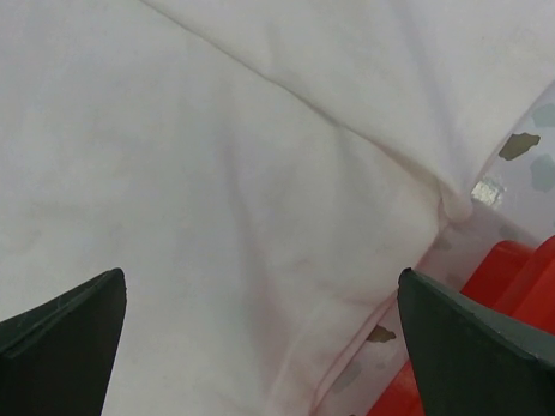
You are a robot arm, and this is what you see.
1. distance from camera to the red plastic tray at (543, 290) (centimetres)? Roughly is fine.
About 17 cm from the camera.
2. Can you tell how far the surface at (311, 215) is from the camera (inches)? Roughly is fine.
That's 10 in.
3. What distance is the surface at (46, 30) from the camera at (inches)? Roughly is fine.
I'd estimate 9 in.
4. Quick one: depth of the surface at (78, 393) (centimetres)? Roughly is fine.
The depth is 11 cm.
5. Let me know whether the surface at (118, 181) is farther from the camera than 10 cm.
Yep
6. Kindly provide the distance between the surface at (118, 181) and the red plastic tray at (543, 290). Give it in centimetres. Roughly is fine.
Straight line: 20 cm.
